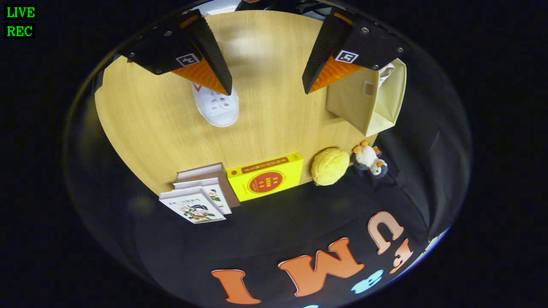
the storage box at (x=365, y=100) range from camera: 23.4 cm
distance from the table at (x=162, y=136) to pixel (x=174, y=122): 6.2 cm
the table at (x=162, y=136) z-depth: 28.0 cm
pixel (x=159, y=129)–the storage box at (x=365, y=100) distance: 48.1 cm
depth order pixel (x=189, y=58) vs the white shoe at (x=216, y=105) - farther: the white shoe at (x=216, y=105)
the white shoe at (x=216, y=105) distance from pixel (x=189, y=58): 19.1 cm
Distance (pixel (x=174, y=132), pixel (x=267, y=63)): 28.5 cm
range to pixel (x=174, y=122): 27.0 cm
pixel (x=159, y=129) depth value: 26.3 cm
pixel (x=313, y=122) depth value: 41.7 cm
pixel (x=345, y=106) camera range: 30.4 cm
